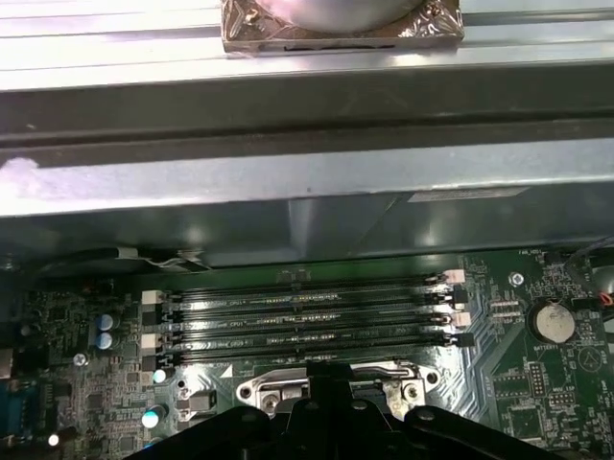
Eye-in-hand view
- how far away is the coin battery at <552, 320> from the camera in this shot
- Approximately 19.6 centimeters.
- So how far away from us is the case wall at <307, 182> in this picture?
- About 5.5 centimeters.
- Camera-to-point <396, 321> range?
- The depth is 19.8 centimeters.
- Is point <52, 296> farther from the camera than point <153, 259>?
- Yes.
- So how much further back is point <225, 356> than point <0, 260>, then?
- Just about 5.2 centimeters.
